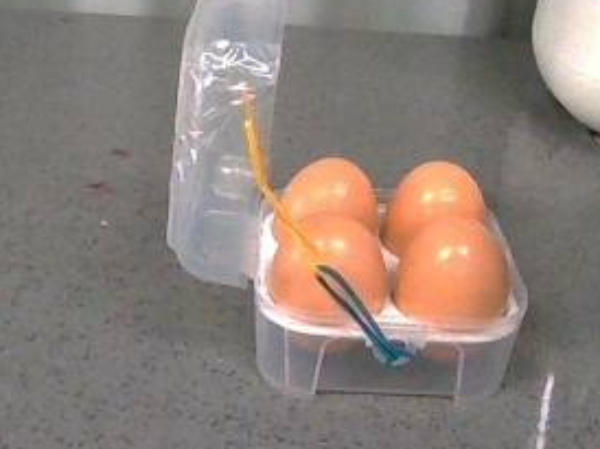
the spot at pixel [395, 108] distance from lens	60.8 cm
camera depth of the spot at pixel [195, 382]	32.7 cm
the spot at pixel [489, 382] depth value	32.7 cm
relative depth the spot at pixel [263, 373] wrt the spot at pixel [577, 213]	-14.9 cm
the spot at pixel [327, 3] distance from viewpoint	77.2 cm
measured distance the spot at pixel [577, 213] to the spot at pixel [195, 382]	25.3 cm
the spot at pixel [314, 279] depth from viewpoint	30.6 cm
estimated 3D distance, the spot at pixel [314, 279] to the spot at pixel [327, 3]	51.0 cm
